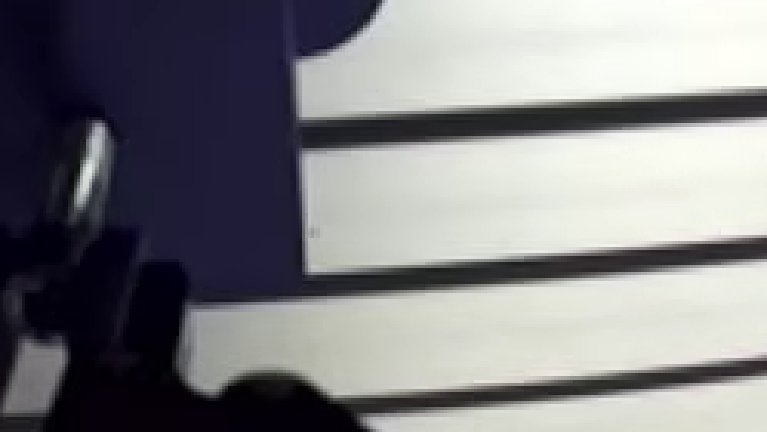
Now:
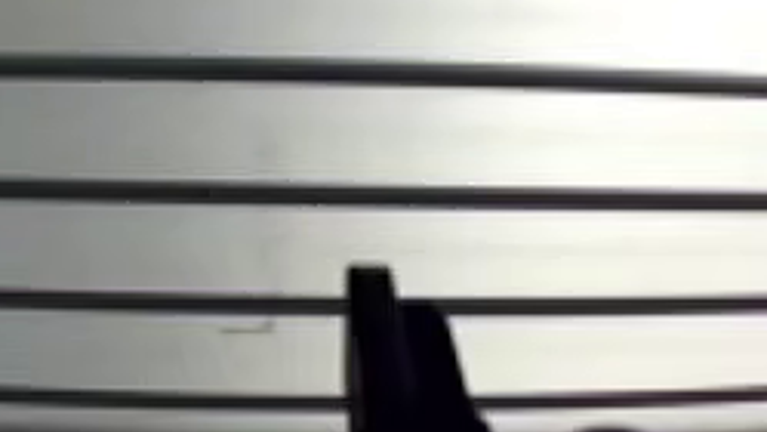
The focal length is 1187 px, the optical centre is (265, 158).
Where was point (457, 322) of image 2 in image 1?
out of view
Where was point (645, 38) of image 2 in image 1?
[488, 224]
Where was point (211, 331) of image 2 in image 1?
out of view
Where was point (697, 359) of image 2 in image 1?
out of view
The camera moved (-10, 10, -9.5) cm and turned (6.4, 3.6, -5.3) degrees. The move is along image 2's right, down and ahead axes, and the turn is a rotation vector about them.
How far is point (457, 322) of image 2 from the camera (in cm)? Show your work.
Same point in image 1: out of view, so can't triangulate
Depth ~ 46.7 cm
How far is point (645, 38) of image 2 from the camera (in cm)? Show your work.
Same point in image 1: (488, 224)
Lens distortion: too large to triangulate
Depth ~ 40.9 cm
